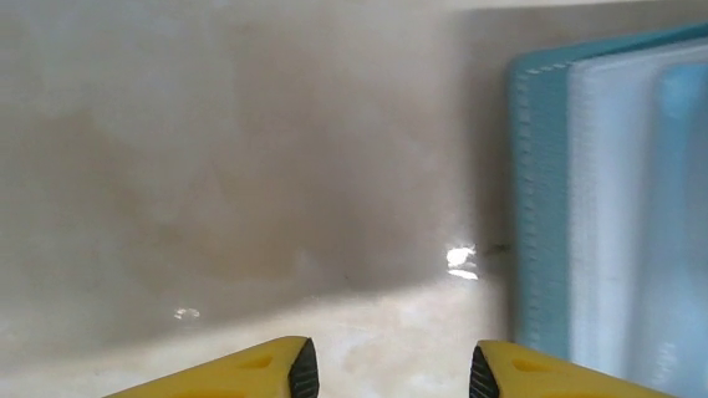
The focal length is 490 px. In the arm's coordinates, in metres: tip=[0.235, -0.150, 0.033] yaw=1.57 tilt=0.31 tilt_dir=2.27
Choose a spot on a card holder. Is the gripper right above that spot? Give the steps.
Card holder: at (541, 218)
Where the gripper would land: (372, 307)
Offset right in the image ≈ 0.036 m
Offset up in the image ≈ 0.023 m
Image right, in the arm's axes = (cos(yaw), sin(yaw)) = (cos(1.57), sin(1.57)) = (0.001, 1.000)
Image up, in the arm's axes = (-sin(yaw), cos(yaw)) = (-1.000, 0.001)
Move = offset right × image right + offset up × image up = 0.036 × (0.001, 1.000) + 0.023 × (-1.000, 0.001) = (-0.023, 0.036) m
Target = tip + move = (0.235, -0.150) + (-0.023, 0.036) = (0.212, -0.114) m
Length of the move = √((-0.023)² + 0.036²) = 0.043 m
Lined up (within 0.02 m)? 0.043 ≥ 0.02, so no
